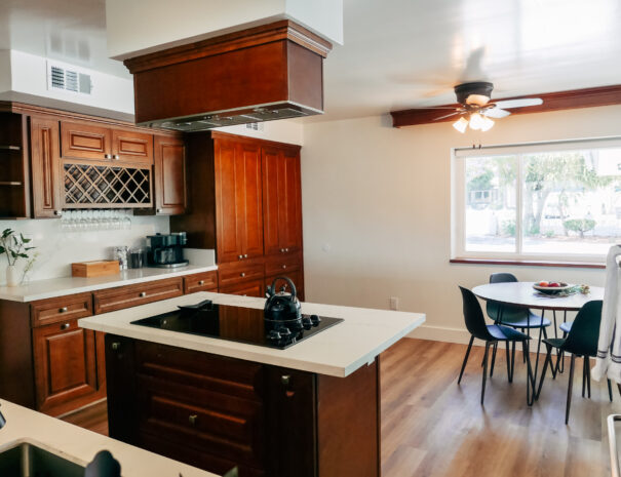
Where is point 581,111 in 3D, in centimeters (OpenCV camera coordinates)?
(248, -116, 447)

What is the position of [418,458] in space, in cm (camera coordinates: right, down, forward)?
(62, 126, 281)

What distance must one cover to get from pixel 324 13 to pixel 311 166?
3.78 metres

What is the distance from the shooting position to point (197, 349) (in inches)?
82.0

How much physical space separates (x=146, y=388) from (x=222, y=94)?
145 centimetres

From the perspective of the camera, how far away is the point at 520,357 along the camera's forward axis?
15.2ft

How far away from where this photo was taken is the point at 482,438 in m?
3.03

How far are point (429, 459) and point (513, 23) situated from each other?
98.5 inches

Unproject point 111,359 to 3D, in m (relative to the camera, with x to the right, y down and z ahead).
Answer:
(-1.02, 0.62, 2.52)

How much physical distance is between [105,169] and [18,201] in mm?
772

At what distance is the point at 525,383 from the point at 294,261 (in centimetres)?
282

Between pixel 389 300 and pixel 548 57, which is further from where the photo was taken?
pixel 389 300

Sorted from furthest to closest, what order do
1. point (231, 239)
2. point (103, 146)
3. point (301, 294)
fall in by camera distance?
point (301, 294) → point (231, 239) → point (103, 146)

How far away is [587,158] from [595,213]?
53 centimetres

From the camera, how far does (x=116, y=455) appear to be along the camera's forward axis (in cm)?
115

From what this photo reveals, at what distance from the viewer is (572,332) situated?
319 centimetres

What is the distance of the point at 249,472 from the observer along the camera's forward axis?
6.72 ft

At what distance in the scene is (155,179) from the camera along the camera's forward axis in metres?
4.45

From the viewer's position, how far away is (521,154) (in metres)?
4.88

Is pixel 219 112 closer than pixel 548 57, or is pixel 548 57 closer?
pixel 219 112

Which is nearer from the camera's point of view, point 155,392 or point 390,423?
point 155,392

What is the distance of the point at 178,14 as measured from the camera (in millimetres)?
2088

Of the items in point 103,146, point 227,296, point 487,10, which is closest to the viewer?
point 487,10
